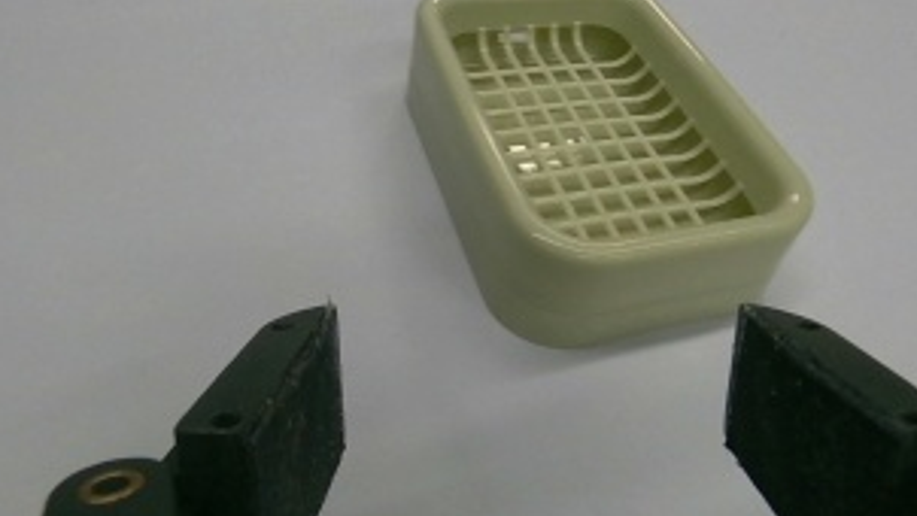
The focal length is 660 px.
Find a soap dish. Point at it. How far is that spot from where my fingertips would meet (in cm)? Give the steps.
Where the fingertips would meet: pixel (524, 356), depth ≈ 11.4 cm
Soap dish: pixel (627, 192), depth ≈ 18.6 cm
Forward = object depth - fingertip depth = 18.6 - 11.4 = 7.2 cm
Right of the fingertips ≈ 3.5 cm
Down from the fingertips ≈ -4.1 cm
Distance = √(forward² + right² + down²) = √(7.2² + 3.5² + (-4.1)²) = 9.0 cm
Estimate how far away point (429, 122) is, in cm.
20.2
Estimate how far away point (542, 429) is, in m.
0.159
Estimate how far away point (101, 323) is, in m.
0.164
